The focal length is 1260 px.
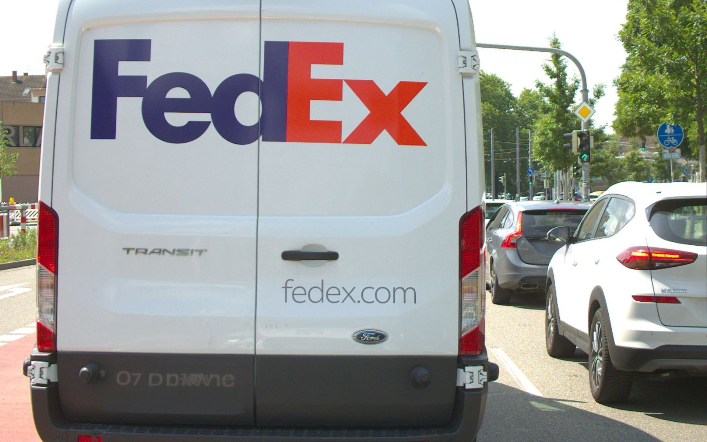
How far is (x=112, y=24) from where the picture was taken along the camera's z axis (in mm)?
5358

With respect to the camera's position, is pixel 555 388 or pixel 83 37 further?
pixel 555 388

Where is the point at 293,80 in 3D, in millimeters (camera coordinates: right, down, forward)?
(-242, -564, 5282)

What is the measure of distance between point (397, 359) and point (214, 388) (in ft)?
2.58

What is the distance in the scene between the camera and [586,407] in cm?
926

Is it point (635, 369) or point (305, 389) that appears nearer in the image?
point (305, 389)

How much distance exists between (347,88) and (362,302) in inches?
34.9

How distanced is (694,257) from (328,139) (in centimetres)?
407

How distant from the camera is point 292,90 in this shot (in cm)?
528

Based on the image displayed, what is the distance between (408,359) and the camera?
520cm

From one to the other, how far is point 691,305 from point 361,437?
4058mm

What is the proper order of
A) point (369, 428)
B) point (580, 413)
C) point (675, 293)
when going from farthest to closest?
point (580, 413)
point (675, 293)
point (369, 428)

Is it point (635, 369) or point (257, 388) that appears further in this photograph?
point (635, 369)

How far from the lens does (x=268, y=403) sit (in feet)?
17.0

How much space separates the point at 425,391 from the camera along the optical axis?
5.14 meters

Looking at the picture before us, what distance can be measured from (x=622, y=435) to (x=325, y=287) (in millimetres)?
3755

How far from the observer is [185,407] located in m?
5.29

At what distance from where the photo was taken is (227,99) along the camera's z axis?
529 centimetres

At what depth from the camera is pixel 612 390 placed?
895 centimetres

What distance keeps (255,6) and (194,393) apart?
163cm

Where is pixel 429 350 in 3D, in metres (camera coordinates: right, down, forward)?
(0.32, 0.55, 5.20)

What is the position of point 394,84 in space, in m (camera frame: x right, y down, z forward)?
(0.18, -0.55, 5.29)

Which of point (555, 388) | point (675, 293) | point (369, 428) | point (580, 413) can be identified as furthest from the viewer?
point (555, 388)
